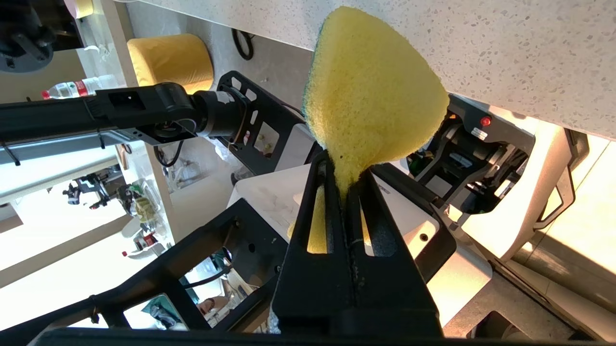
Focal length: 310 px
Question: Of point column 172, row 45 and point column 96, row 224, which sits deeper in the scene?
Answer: Point column 96, row 224.

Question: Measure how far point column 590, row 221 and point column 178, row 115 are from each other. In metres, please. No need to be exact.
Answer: 1.3m.

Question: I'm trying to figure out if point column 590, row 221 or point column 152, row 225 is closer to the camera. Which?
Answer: Point column 590, row 221.

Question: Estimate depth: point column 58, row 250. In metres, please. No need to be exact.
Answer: 3.2m.

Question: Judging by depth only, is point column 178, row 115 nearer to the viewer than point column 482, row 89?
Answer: No.

